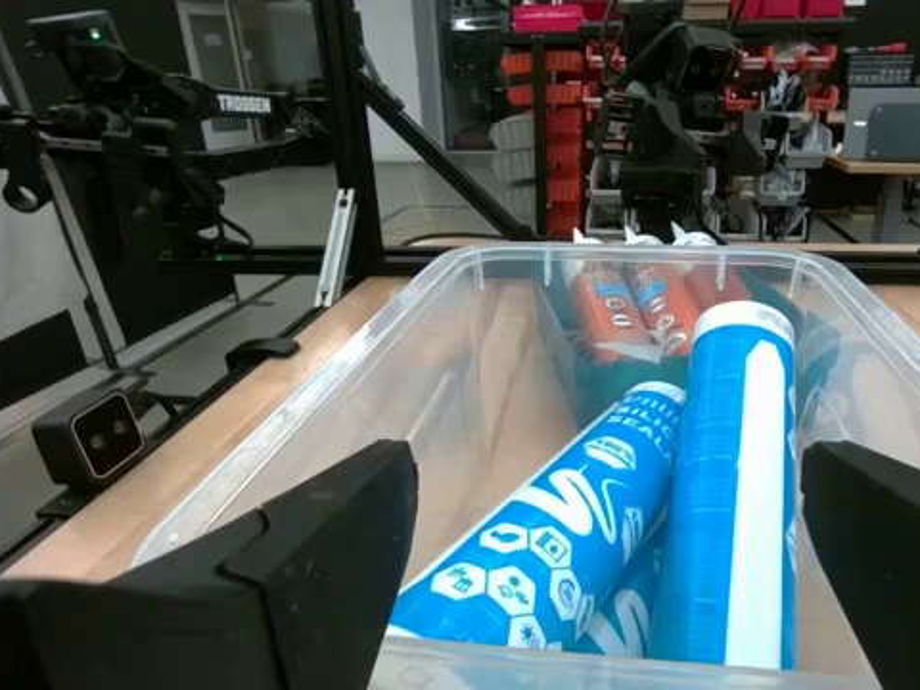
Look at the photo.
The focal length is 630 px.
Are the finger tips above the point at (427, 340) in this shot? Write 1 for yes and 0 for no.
0
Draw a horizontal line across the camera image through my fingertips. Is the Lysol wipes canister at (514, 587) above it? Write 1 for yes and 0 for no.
0
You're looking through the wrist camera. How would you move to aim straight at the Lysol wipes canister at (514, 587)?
left 0.7 inches and down 2.4 inches
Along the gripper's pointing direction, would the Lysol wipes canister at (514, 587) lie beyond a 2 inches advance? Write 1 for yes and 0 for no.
0
